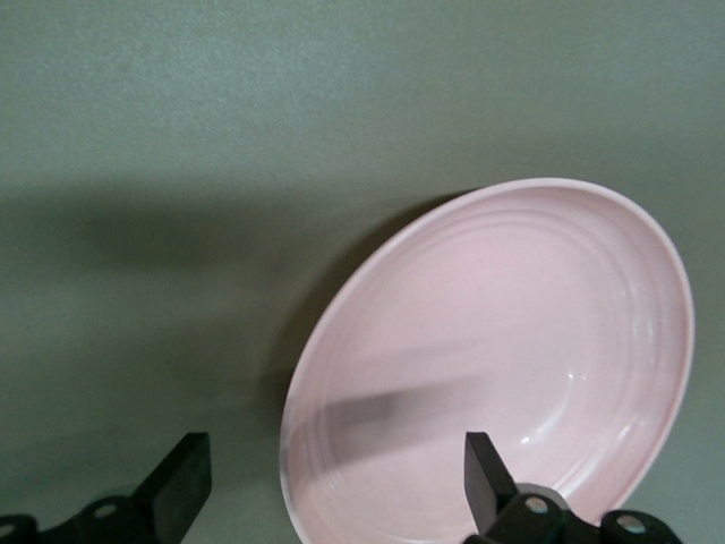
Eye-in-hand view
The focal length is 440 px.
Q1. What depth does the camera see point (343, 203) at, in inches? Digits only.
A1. 6.3

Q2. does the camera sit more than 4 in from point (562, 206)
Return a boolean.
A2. true

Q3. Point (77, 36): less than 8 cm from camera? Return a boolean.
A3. false

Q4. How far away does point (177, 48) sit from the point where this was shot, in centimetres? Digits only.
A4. 13.1

